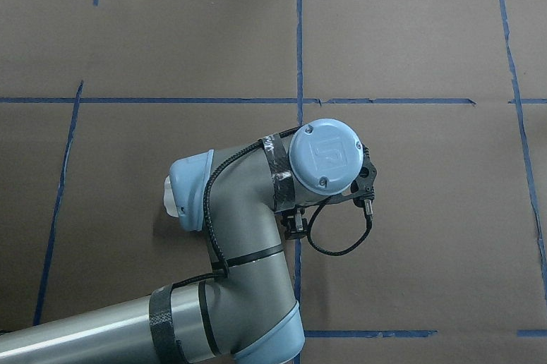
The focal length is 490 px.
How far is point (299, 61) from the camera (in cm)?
93.0
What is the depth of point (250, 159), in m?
0.493
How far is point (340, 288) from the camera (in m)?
0.783
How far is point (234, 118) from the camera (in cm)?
88.6
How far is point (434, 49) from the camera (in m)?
0.938
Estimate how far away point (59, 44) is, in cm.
93.4
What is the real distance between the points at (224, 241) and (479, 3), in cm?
75.6
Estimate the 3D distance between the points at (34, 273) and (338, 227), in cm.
49.1
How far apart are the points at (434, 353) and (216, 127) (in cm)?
51.8
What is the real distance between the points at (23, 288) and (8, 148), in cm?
24.8
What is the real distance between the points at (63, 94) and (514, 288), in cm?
84.5
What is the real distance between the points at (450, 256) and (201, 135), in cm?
47.0
